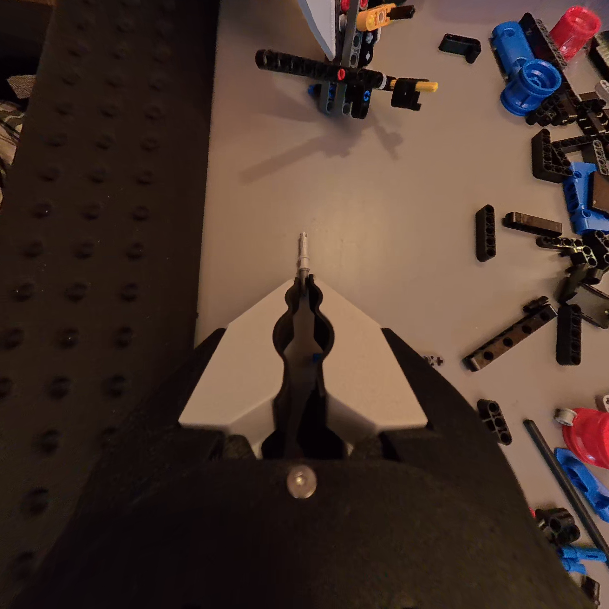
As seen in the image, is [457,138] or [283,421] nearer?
[283,421]

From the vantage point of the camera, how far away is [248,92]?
0.609 ft

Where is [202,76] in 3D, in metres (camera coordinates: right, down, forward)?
(-0.068, -0.153, 0.171)

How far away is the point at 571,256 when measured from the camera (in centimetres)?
17.8

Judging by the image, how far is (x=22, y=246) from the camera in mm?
125

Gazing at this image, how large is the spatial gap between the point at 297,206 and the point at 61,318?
13.9 centimetres

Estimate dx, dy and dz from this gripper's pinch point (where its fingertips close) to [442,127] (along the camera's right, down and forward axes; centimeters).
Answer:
(10.6, -12.1, 4.4)

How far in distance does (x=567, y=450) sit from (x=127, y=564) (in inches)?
8.34

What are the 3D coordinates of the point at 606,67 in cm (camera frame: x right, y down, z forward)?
(26.3, -20.6, 22.2)

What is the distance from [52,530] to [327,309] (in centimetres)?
13.9

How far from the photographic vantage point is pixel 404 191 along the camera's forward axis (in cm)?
18.0

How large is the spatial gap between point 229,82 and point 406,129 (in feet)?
0.442

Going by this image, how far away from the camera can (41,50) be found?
270 mm

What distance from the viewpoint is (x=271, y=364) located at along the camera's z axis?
0.079 metres

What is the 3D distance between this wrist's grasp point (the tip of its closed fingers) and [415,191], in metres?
0.105

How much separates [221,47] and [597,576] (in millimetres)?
404

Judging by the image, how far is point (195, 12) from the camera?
0.177 metres

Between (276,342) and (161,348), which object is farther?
(161,348)

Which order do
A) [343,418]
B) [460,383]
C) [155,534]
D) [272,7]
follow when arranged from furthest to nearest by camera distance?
[272,7] → [460,383] → [343,418] → [155,534]

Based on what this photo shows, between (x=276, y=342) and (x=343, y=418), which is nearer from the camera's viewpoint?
(x=343, y=418)

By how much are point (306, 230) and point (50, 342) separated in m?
0.143

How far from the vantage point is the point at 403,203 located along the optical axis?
0.583 ft

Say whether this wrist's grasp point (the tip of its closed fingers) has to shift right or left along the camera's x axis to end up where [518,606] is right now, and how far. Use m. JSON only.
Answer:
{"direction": "right", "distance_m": 0.030}

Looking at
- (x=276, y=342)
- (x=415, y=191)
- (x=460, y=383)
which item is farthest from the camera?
(x=415, y=191)

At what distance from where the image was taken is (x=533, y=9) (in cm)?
24.0

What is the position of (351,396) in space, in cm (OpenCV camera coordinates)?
(1.3, 2.5, 7.0)

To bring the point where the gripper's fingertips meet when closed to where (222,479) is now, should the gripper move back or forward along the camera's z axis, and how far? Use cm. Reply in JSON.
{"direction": "back", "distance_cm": 10.3}
